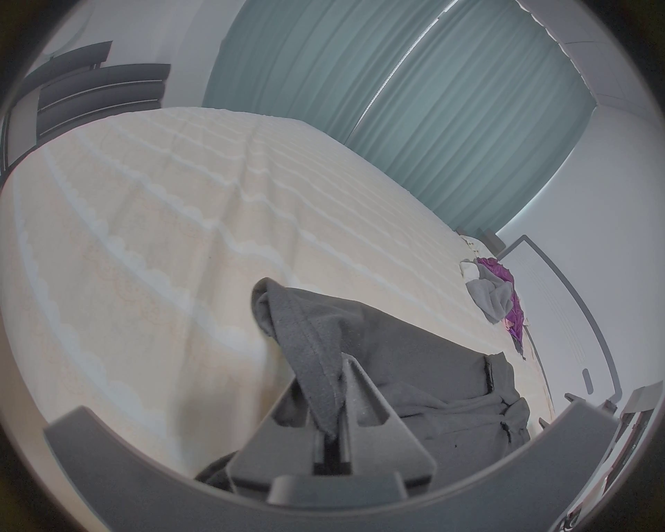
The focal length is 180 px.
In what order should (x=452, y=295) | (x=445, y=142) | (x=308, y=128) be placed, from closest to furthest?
1. (x=452, y=295)
2. (x=308, y=128)
3. (x=445, y=142)

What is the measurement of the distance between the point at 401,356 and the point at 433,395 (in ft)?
0.224

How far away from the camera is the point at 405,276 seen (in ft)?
0.974

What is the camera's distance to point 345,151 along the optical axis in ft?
3.032

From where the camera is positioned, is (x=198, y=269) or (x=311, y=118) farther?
(x=311, y=118)

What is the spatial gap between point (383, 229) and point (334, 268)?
214mm

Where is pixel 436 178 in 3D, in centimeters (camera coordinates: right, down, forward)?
(89.9, -75.4, 131.0)

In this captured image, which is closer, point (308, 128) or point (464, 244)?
point (308, 128)

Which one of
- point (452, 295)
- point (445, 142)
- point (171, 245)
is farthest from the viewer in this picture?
point (445, 142)

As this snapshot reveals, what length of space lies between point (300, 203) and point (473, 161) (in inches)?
66.78

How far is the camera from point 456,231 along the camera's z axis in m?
1.583

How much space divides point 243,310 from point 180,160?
243 mm

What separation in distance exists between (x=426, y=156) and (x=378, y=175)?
2.359 feet

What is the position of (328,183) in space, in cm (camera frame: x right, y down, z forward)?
(-0.9, -18.6, 38.5)

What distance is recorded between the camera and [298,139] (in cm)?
56.6

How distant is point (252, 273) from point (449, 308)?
14.23 inches

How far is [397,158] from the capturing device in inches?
50.99

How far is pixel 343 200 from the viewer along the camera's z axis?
36.8 cm

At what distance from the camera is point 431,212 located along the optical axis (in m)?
1.123

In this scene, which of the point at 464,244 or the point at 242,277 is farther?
the point at 464,244

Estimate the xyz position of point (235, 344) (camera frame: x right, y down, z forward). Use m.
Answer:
(-0.067, 0.054, 0.108)

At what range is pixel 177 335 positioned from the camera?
0.293 feet

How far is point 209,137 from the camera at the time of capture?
0.264 m
